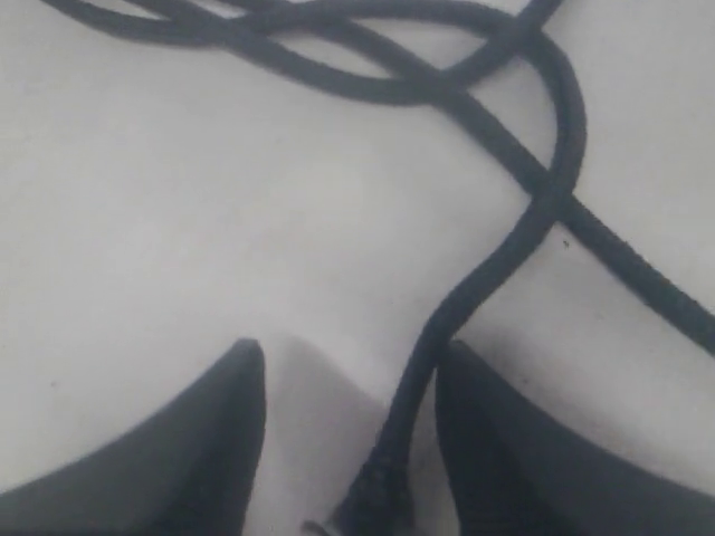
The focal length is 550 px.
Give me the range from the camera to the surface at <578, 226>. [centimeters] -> 13.0 centimeters.
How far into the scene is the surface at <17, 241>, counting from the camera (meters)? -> 0.165 meters.
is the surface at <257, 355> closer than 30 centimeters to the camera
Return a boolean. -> True
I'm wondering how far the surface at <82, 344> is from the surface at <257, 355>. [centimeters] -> 5.6 centimeters.
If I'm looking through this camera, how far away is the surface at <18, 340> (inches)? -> 6.2 inches.
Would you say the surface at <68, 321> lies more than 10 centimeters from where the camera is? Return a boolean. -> True
